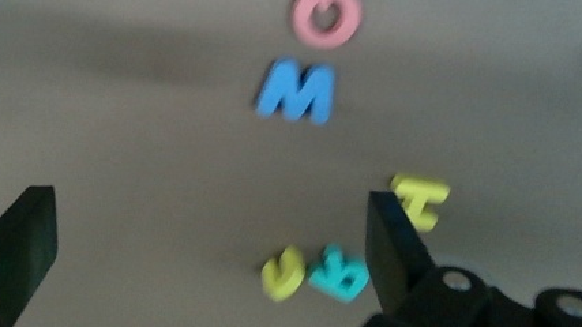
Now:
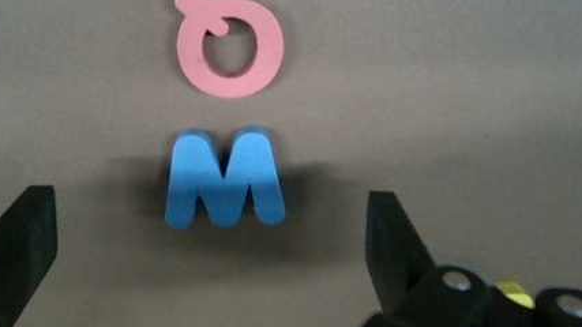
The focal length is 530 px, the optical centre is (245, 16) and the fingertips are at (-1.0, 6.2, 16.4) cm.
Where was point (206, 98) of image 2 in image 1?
[302, 43]
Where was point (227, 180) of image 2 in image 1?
[301, 92]
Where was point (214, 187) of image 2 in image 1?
[292, 95]
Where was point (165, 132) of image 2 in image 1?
[271, 57]
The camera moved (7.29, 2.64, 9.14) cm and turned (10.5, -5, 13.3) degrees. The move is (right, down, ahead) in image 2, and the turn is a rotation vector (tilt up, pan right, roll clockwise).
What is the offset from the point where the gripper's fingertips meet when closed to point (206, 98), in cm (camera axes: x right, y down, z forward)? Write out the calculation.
Same point in image 1: (302, 43)
Lens distortion: small
With the camera's turn undone = (302, 43) rotated by (-10.5, 5, -13.3) degrees = (367, 123)
Shift in x = 367 - 206 = 161 px
Pixels from centre = 367 - 245 = 122 px
Depth = (focal length * move right - pixels from centre * move ahead) / shift = (530 * 7.29 - 122 * 9.14) / 161 = (3863.7 - 1115.08) / 161 = 2748.62 / 161 = 17.1 cm
Right of the camera = (x - centre x) * depth / focal length = (206 - 245) * 17.1 / 530 = -1.3 cm
Down from the camera = (y - centre y) * depth / focal length = (98 - 16) * 17.1 / 530 = 2.6 cm
Offset = (right, down, depth) - fingertips = (-1.3, 2.6, 17.1) - (-1.0, 6.2, 16.4) = (-0.3, -3.6, 0.7) cm
Is that point where the fingertips would close? no
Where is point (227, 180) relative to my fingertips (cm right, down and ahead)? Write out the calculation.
Same point in image 1: (301, 92)
Lens distortion: small
With the camera's turn undone = (301, 92) rotated by (-10.5, 5, -13.3) degrees = (380, 174)
Shift in x = 380 - 227 = 153 px
Pixels from centre = 380 - 245 = 135 px
Depth = (focal length * move right - pixels from centre * move ahead) / shift = (530 * 7.29 - 135 * 9.14) / 153 = (3863.7 - 1233.9) / 153 = 2629.8 / 153 = 17.2 cm
Right of the camera = (x - centre x) * depth / focal length = (227 - 245) * 17.2 / 530 = -0.6 cm
Down from the camera = (y - centre y) * depth / focal length = (180 - 16) * 17.2 / 530 = 5.3 cm
Offset = (right, down, depth) - fingertips = (-0.6, 5.3, 17.2) - (-1.0, 6.2, 16.4) = (0.4, -0.9, 0.8) cm
Is that point where the fingertips would close? maybe
